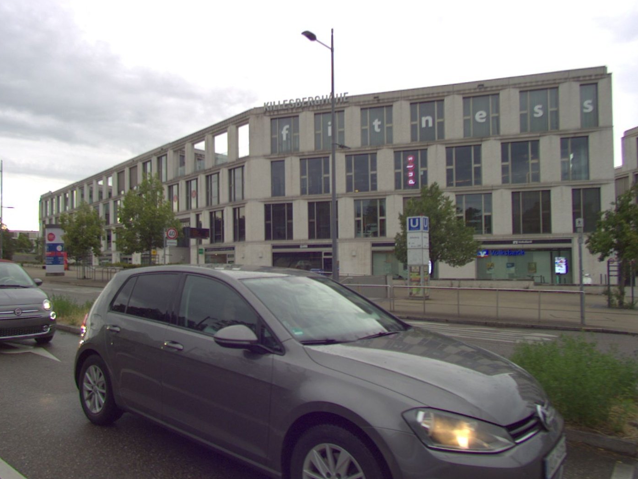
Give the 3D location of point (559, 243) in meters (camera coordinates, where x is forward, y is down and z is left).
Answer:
(37.99, 0.33, -18.47)

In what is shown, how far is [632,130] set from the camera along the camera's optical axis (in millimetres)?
56248

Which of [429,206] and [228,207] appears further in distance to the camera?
[228,207]

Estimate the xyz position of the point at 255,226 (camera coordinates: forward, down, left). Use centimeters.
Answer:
(4289, -117, 604)

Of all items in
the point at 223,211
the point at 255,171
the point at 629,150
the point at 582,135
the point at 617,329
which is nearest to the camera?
the point at 617,329

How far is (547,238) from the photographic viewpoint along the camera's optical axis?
38.0 meters

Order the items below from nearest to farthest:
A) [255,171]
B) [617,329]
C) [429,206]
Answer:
[617,329] < [429,206] < [255,171]

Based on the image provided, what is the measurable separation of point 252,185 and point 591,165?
2755cm

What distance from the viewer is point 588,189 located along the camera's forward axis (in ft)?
125

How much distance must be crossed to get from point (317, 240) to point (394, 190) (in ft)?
26.2

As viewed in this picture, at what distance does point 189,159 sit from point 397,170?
78.4ft

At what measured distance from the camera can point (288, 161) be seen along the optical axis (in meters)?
42.6

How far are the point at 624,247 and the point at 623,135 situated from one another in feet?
151

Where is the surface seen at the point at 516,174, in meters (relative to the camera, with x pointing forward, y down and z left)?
(48.61, -6.31, -19.55)

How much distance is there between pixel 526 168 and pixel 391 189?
52.9 feet

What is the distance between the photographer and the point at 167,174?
2149 inches

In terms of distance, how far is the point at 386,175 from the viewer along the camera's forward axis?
40744mm

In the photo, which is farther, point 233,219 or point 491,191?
point 233,219

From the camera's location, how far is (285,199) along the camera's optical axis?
139 feet

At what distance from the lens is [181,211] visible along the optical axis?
5190 centimetres

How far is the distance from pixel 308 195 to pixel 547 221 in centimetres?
1940

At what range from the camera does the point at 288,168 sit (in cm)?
4256

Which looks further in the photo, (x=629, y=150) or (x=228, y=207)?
(x=629, y=150)
